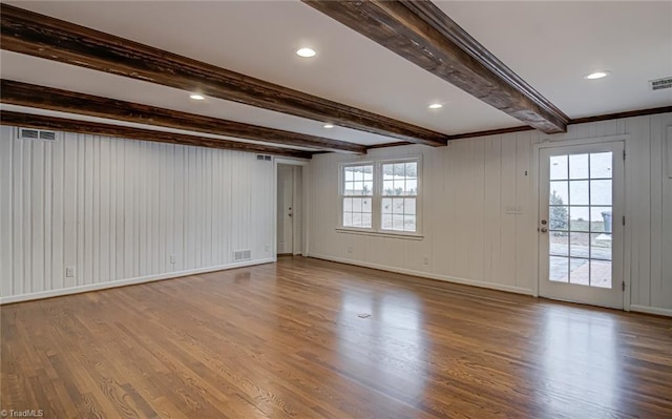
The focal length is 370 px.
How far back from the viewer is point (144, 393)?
2.57 meters

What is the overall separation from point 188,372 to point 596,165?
16.8 feet

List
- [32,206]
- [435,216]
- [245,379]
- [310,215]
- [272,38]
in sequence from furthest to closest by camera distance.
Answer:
[310,215], [435,216], [32,206], [245,379], [272,38]

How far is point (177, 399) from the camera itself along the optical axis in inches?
98.2

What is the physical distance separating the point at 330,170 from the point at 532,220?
4.21m

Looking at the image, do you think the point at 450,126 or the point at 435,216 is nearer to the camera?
the point at 450,126

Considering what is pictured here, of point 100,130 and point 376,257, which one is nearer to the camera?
point 100,130

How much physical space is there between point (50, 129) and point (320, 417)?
16.5ft

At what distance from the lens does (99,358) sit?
10.2 ft

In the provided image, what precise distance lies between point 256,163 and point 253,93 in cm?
440

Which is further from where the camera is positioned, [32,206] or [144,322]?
[32,206]

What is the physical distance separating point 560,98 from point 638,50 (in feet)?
3.93

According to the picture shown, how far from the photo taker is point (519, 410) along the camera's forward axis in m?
2.36

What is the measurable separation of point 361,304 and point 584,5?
3737 millimetres

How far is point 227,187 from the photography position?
7.04 metres

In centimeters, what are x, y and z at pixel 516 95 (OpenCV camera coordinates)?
(161, -102, 328)

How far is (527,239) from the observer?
5227 millimetres

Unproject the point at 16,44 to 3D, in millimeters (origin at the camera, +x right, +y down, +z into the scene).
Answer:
(-1853, -955, 2129)

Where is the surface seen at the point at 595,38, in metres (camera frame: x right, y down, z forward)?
(1.69, -1.11, 2.39)

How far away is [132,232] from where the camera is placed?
578cm

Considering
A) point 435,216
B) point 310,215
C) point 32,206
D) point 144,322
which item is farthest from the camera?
point 310,215

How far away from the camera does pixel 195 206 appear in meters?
6.57

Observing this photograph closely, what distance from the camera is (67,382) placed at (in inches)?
107
